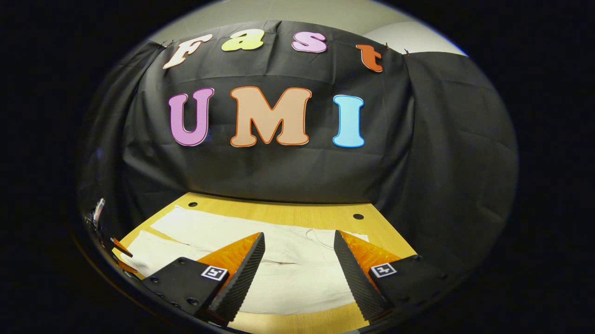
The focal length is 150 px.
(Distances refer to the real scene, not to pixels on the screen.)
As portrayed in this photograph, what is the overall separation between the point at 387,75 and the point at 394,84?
69 millimetres

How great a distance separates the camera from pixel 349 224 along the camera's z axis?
0.55 m

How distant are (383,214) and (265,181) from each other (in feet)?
2.24

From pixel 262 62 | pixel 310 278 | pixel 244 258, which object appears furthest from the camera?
pixel 262 62

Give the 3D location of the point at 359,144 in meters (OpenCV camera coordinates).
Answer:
(0.269, -0.134, 0.610)

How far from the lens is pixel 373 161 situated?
2.082 ft

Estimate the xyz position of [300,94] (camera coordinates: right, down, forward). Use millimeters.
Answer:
(6, -347, 525)

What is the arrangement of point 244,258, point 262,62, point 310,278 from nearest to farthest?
point 244,258 < point 310,278 < point 262,62

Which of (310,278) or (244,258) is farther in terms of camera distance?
(310,278)

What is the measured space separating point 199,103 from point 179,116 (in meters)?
0.11

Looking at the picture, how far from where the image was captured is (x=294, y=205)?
0.69 metres

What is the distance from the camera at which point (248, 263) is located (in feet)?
0.29

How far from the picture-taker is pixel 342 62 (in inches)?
20.57

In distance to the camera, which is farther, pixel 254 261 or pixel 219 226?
pixel 219 226

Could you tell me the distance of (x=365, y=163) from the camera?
63.5 centimetres

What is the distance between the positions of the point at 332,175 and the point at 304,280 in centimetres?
48.7

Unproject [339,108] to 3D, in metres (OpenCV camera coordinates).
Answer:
(0.172, -0.296, 0.561)

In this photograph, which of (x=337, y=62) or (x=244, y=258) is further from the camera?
(x=337, y=62)

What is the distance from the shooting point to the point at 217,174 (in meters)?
0.60

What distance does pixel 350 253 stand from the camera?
0.329ft

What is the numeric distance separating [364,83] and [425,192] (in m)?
0.69

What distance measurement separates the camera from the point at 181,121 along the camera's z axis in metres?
0.45

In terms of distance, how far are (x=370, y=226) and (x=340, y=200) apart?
0.22 metres
